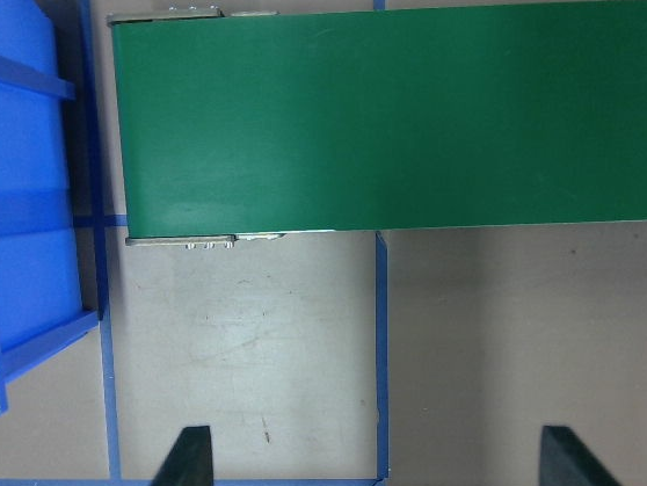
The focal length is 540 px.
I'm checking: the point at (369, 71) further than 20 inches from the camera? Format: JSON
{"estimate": false}
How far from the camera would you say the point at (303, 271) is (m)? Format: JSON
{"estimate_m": 0.456}
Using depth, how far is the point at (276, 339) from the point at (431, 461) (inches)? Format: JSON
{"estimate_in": 6.8}
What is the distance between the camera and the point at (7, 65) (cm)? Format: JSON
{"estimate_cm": 35.9}
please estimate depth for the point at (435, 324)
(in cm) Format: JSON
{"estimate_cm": 45.5}
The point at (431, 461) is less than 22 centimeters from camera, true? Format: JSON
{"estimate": false}
